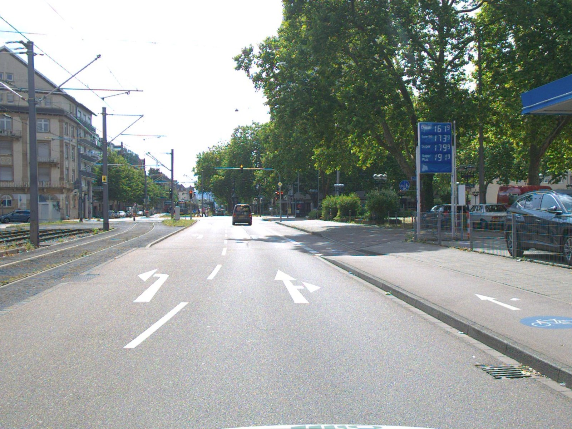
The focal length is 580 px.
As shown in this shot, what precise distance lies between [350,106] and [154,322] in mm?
30851

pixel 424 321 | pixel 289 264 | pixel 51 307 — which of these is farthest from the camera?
pixel 289 264

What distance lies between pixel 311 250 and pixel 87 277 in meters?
9.36

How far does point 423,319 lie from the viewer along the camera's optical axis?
805 cm

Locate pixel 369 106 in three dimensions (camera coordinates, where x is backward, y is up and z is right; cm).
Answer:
(-3612, 649, 524)

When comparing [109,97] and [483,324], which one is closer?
[483,324]

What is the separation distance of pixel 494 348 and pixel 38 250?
18172 mm

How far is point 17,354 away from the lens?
234 inches

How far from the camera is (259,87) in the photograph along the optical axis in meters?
37.0

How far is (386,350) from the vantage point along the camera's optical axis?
638cm

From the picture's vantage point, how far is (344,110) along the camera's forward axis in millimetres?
36701

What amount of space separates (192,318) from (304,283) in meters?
3.97

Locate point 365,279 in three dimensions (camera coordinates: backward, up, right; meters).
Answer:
(-12.49, -1.35, 1.73)

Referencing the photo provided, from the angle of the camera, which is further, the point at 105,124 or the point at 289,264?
the point at 105,124

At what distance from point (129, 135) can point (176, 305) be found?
30.4 meters

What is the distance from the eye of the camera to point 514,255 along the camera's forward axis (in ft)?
45.8

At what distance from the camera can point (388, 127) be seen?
133 ft

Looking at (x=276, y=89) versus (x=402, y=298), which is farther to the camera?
(x=276, y=89)

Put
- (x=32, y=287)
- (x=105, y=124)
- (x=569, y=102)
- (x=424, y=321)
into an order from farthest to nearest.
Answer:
(x=105, y=124) > (x=569, y=102) > (x=32, y=287) > (x=424, y=321)

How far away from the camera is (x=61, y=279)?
12125mm

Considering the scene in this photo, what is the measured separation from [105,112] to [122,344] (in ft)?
109

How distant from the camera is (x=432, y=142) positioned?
22.0 meters

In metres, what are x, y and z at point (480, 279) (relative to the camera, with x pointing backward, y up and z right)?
(-10.83, -1.16, 3.68)
